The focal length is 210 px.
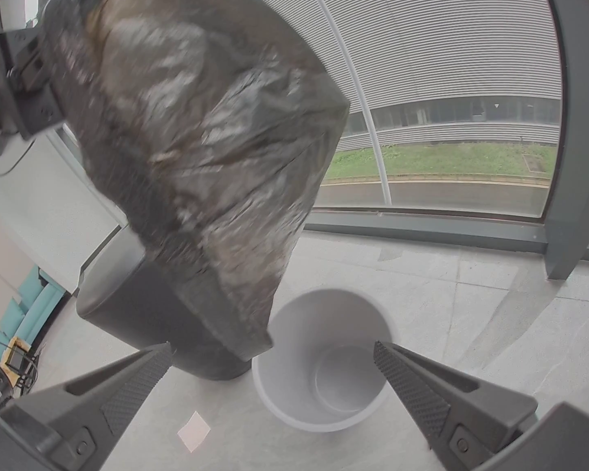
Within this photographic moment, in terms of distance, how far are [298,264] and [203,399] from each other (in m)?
0.537

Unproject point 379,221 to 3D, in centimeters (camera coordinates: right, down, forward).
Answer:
(27.9, -4.6, 67.9)

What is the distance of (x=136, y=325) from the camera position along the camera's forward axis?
29.7 cm

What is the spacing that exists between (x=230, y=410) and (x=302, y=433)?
0.206 meters

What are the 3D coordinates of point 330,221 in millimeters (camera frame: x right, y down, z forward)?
(134, -52, 787)

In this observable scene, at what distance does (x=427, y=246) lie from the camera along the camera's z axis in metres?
0.584

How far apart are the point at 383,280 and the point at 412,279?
0.081m

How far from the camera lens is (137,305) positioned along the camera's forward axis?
0.290 metres

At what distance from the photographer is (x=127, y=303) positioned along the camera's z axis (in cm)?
27.9

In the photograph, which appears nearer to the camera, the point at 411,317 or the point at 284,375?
the point at 284,375

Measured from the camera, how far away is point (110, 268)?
12.14 inches

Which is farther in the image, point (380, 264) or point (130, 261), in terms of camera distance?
point (380, 264)

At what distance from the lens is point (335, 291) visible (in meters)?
0.353

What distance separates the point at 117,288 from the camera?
0.872 ft

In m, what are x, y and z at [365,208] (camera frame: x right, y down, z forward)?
(0.249, -0.095, 0.738)

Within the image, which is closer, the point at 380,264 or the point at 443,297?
the point at 443,297

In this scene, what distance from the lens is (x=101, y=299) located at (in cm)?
25.6

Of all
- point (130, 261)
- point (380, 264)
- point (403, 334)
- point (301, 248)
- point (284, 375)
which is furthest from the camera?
point (301, 248)

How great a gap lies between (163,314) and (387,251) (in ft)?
2.017

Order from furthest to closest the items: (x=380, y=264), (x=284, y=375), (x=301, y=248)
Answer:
(x=301, y=248)
(x=380, y=264)
(x=284, y=375)

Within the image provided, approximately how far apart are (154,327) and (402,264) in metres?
0.632

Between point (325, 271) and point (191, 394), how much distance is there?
580mm

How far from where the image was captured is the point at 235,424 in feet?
1.363
